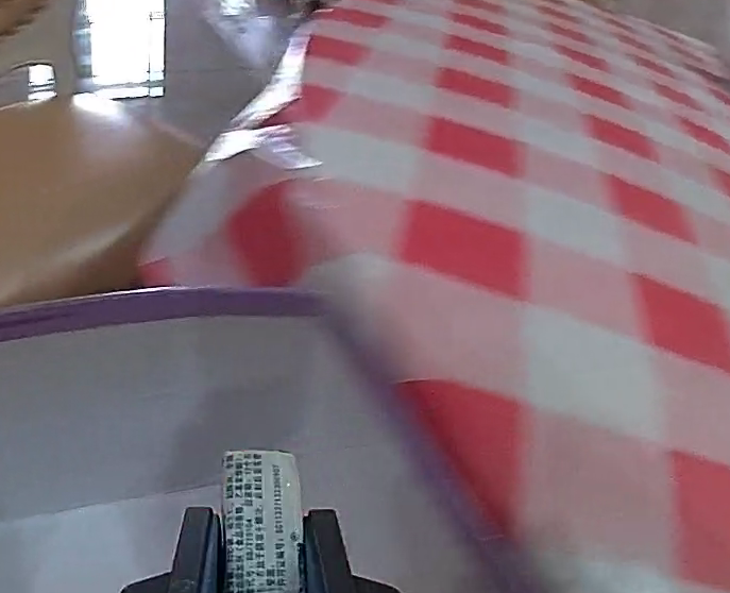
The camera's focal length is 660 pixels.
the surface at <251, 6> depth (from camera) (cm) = 320.0
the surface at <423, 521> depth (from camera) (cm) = 20.5
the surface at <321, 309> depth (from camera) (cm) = 25.3
